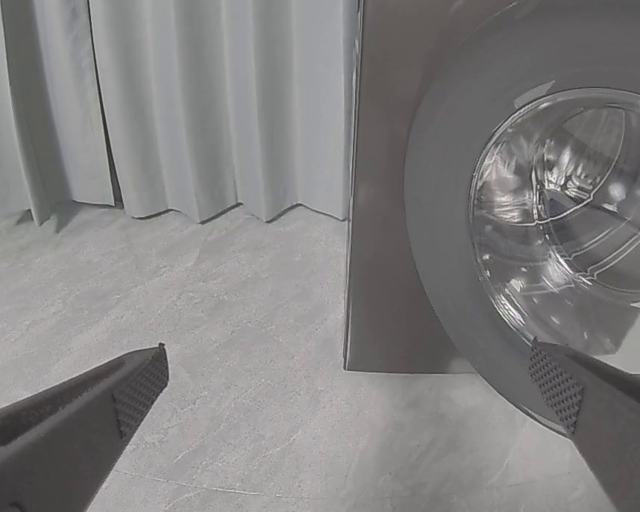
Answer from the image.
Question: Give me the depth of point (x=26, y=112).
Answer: 90.2 cm.

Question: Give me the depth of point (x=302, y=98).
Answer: 97.4 cm.

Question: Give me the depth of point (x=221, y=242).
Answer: 110.1 cm.

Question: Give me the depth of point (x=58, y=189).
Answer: 110.9 cm.

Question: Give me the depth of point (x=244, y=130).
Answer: 101.9 cm.

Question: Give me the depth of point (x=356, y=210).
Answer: 52.8 cm.

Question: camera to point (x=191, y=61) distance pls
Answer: 87.6 cm.

